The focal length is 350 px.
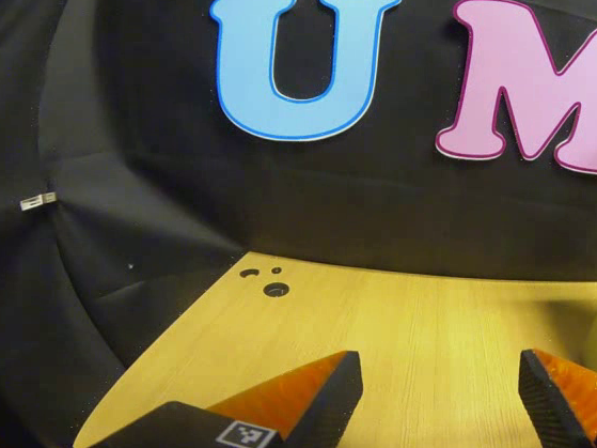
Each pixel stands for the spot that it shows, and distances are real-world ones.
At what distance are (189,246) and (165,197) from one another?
14.3cm

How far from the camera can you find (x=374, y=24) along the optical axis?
0.420 m

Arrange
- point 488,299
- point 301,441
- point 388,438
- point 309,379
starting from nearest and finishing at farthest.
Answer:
1. point 301,441
2. point 309,379
3. point 388,438
4. point 488,299

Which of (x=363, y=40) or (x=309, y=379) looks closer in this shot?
(x=309, y=379)

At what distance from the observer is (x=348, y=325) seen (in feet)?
1.939

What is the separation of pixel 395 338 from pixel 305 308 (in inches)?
7.36

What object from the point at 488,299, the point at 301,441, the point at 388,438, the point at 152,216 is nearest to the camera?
the point at 301,441

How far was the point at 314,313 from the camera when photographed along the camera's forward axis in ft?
2.081

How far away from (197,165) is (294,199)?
21.8 centimetres

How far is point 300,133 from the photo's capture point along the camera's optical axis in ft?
1.836

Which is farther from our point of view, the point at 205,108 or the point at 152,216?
the point at 152,216

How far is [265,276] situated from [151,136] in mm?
421

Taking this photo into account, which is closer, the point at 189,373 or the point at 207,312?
the point at 189,373

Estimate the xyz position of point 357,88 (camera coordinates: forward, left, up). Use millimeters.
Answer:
(485, -77, 235)

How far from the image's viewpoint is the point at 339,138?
1.813 ft

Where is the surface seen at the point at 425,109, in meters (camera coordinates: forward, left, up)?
(0.472, -0.185, 0.202)

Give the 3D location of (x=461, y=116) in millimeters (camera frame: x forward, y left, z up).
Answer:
(448, -236, 188)

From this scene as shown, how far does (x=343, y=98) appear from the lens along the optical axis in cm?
50.3

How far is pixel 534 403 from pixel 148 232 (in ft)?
2.736

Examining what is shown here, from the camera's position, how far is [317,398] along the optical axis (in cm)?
11.2

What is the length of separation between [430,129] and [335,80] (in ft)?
0.578

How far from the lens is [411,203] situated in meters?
0.584

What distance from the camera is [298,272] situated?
78.2 cm
